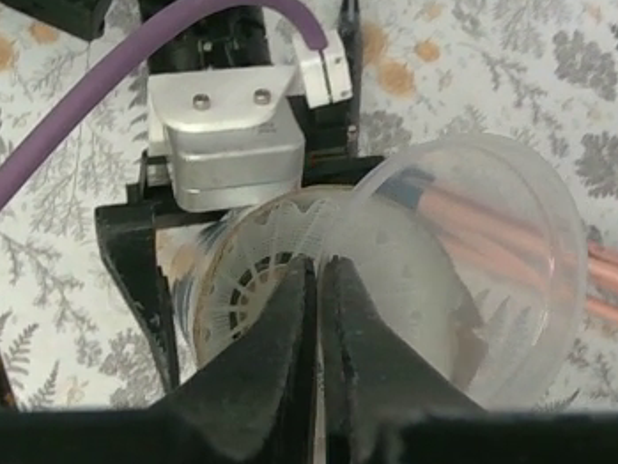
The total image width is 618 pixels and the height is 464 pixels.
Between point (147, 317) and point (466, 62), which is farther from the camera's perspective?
point (466, 62)

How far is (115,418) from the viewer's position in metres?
0.035

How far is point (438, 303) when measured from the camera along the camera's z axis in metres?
0.170

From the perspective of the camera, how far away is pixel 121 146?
571 millimetres

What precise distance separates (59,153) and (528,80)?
385mm

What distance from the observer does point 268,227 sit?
0.644ft

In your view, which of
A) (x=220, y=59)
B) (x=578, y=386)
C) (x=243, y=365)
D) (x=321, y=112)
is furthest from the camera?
(x=578, y=386)

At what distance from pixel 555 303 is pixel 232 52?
0.194 meters

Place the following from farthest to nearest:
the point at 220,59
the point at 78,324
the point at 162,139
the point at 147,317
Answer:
1. the point at 78,324
2. the point at 147,317
3. the point at 220,59
4. the point at 162,139

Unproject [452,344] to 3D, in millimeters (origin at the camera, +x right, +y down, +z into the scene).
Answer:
(32, 25, 171)

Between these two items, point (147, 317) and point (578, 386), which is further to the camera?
point (578, 386)

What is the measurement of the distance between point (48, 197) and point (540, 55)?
0.419 metres

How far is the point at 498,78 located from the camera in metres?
0.637

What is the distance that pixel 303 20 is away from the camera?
22.8 cm

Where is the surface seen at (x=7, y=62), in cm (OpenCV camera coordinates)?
(-22.5, -12.7, 56.7)

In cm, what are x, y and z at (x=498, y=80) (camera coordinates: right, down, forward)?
(16.0, -12.8, 63.7)

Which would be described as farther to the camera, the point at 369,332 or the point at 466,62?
the point at 466,62

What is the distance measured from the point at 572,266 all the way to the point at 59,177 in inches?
18.04

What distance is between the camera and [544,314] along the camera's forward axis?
0.173m

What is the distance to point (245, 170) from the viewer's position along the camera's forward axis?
243 millimetres

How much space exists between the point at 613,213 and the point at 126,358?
404 millimetres

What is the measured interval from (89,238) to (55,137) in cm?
38.6

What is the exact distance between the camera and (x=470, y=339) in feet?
0.565
